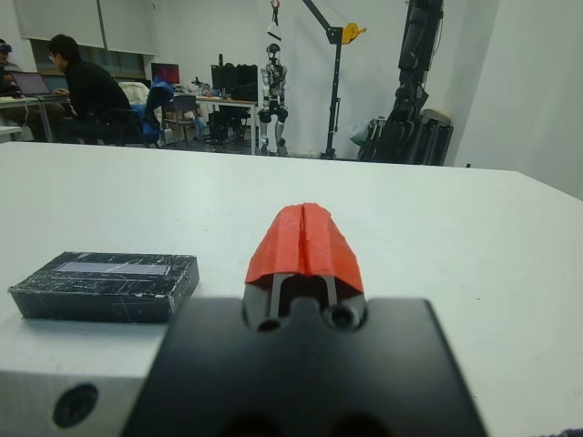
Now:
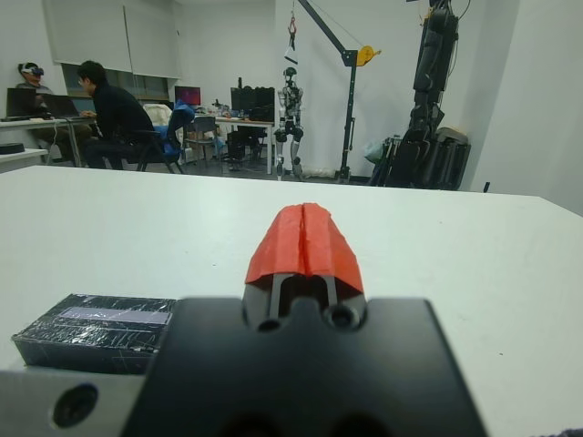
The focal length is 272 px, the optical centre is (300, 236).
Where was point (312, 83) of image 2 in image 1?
[297, 61]
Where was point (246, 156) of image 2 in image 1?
[229, 137]
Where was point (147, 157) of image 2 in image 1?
[124, 138]
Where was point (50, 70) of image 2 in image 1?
[18, 46]
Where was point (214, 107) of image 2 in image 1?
[194, 86]
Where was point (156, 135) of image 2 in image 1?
[133, 114]
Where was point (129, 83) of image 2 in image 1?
[103, 59]
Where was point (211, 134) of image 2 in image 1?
[192, 114]
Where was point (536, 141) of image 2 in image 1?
[516, 123]
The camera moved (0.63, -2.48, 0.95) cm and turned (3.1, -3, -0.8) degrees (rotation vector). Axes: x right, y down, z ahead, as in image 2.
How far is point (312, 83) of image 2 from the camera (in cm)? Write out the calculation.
Match in image 1: (297, 61)
Lens distortion: small
With the camera's turn undone = (297, 61) rotated by (-3.1, 3, 0.8) degrees = (313, 81)
Disparity in y = 81 - 83 = -2 px, too small to triangulate
Depth by eye ≈ 290.4 cm
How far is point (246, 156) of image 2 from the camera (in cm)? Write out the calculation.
Match in image 1: (229, 137)
Lens distortion: small
With the camera's turn undone = (229, 137) rotated by (-3.1, 3, 0.8) degrees = (246, 154)
Disparity in y = 154 - 156 = -2 px, too small to triangulate
Depth by eye ≈ 363.5 cm
